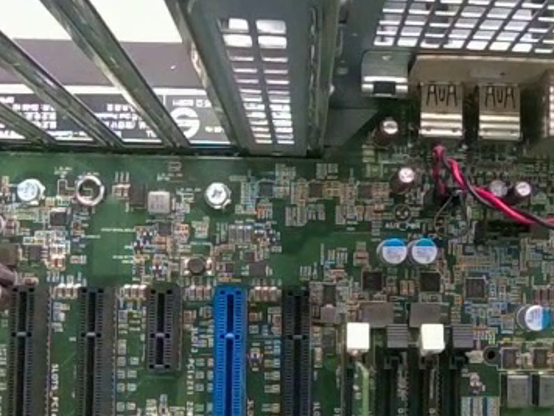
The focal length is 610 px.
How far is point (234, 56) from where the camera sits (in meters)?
0.125

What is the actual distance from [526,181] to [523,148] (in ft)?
0.037

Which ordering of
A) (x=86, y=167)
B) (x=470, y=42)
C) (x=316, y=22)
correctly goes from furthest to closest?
(x=86, y=167) → (x=470, y=42) → (x=316, y=22)

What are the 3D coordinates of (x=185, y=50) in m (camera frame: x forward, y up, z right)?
(0.126, 0.030, -0.017)

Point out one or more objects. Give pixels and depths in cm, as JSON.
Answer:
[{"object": "motherboard", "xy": [159, 211], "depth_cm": 20.1}]

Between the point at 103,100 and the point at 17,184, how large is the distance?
64mm

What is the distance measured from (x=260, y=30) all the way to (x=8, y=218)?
127 millimetres

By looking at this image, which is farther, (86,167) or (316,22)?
(86,167)

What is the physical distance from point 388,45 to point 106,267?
109mm

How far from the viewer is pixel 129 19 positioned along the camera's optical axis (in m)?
0.115

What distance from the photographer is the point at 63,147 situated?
7.95 inches

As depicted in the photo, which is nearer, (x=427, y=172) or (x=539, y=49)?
(x=539, y=49)

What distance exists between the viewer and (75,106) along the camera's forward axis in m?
0.166

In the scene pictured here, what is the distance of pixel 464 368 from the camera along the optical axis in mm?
186

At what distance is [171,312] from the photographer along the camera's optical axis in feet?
0.622

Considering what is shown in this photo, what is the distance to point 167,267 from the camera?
0.198m

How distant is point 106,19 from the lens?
0.379 feet

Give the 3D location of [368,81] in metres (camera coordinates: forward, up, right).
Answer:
(0.180, 0.036, 0.027)
